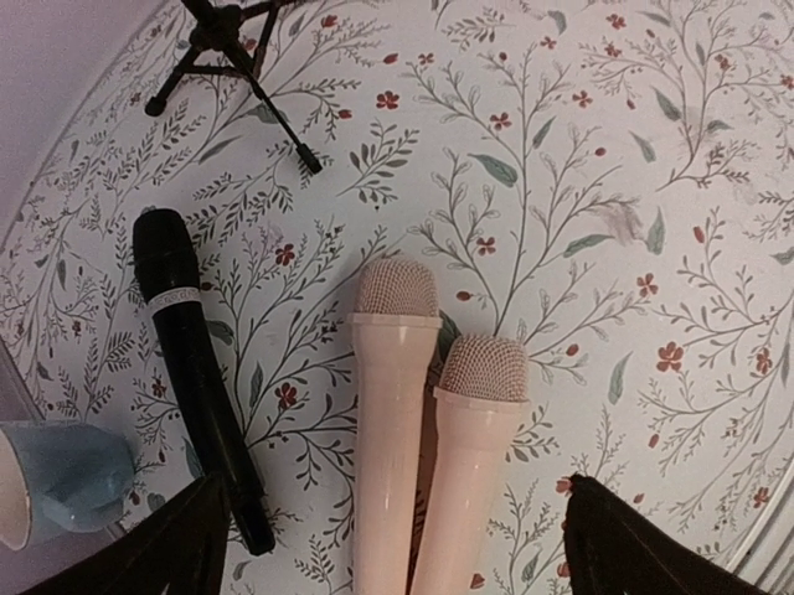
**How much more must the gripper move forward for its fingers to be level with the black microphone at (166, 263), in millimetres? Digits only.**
163

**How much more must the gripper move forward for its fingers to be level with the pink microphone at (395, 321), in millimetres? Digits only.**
113

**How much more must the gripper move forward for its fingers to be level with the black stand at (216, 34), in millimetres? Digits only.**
215

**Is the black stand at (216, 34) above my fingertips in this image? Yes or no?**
Yes

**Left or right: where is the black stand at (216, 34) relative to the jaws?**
left

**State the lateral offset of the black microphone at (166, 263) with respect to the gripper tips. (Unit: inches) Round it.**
6 left

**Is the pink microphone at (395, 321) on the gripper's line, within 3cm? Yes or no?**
Yes

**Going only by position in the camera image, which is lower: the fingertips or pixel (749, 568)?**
Pixel (749, 568)

